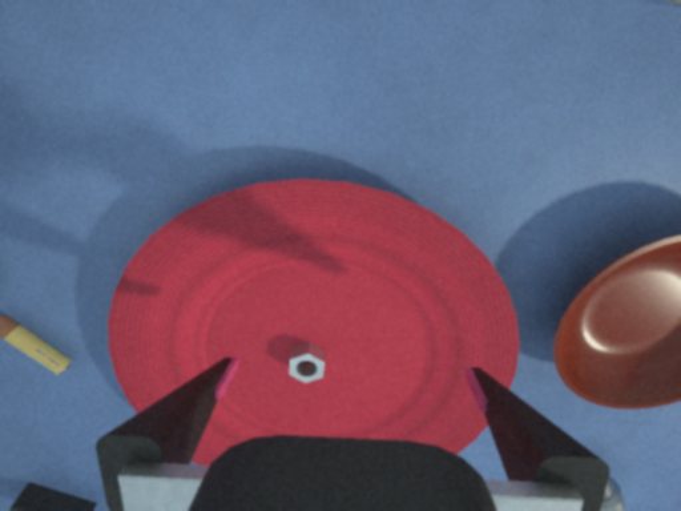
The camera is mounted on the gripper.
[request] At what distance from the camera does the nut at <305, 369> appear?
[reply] 0.229 m.
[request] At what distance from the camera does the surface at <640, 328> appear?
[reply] 0.219 m.
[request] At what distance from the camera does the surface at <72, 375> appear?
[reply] 0.244 m.
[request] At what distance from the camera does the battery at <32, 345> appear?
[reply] 0.222 m.
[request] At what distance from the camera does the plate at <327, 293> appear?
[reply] 0.210 m.
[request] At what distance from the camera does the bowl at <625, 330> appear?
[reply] 0.220 m.
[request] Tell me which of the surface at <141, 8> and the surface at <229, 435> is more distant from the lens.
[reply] The surface at <229, 435>.
